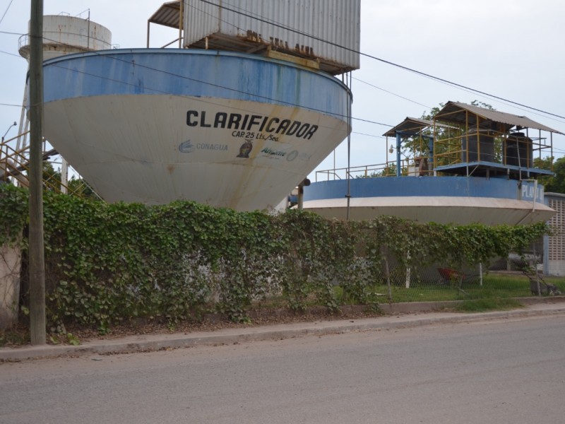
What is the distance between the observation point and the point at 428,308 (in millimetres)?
14984

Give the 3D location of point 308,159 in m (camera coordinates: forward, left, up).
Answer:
(16.61, -0.78, 1.54)

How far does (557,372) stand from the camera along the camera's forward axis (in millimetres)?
7957

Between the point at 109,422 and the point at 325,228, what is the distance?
837 cm

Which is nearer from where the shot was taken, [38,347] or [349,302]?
[38,347]

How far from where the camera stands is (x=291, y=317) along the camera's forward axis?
493 inches

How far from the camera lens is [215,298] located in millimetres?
11586

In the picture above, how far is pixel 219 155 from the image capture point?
14648 millimetres

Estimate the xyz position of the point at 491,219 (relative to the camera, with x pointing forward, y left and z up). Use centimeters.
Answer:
(2314, -854, -30)

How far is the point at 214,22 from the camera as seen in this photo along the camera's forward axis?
48.0 feet

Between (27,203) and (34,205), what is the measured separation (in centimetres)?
43

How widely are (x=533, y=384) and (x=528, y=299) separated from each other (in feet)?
36.7

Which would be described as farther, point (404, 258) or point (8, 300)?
point (404, 258)

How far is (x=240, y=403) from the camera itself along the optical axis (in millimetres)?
6109

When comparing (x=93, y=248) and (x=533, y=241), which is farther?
(x=533, y=241)

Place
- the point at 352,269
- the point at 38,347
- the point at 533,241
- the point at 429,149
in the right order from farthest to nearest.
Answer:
the point at 429,149 > the point at 533,241 > the point at 352,269 > the point at 38,347

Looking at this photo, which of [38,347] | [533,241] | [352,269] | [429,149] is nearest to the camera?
[38,347]

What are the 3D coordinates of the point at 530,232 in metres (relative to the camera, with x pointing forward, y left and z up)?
(17.58, -7.69, -0.65)

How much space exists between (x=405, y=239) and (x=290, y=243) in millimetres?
3451

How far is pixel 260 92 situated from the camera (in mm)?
14391

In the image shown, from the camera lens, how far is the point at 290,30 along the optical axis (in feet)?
51.2

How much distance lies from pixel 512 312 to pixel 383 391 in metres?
9.96

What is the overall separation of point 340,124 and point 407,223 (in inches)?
148
